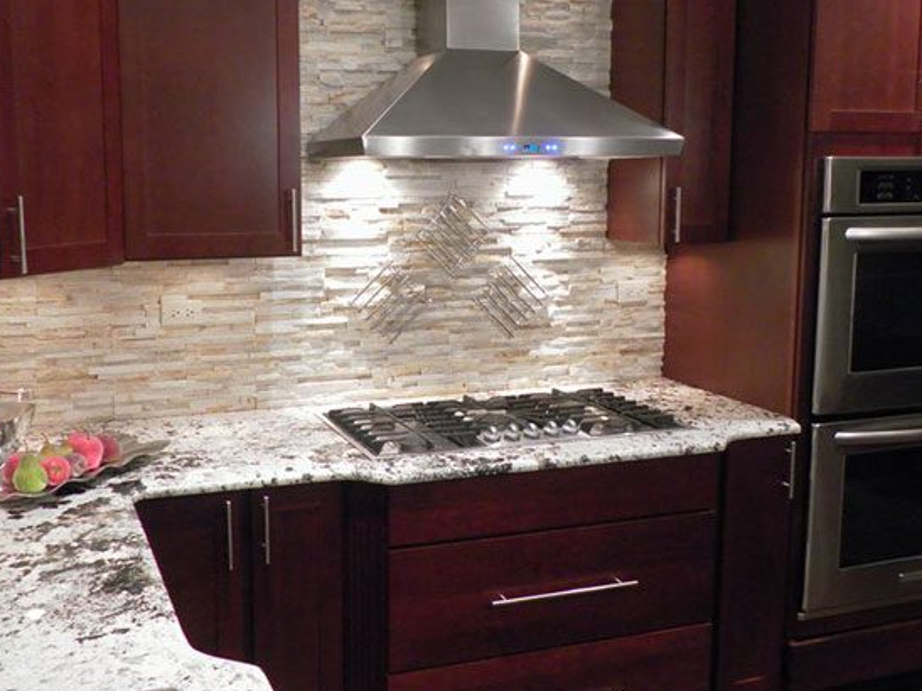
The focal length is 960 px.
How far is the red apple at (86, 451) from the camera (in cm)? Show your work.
Endpoints: (73, 432), (97, 469)
Physical size ≈ 10.2 cm
Size in pixels = √((97 − 73)² + (469 − 432)²) = 44 px
Distance from the camera = focal length × physical size / size in pixels = 960 × 10.2 / 44 = 222.5 cm
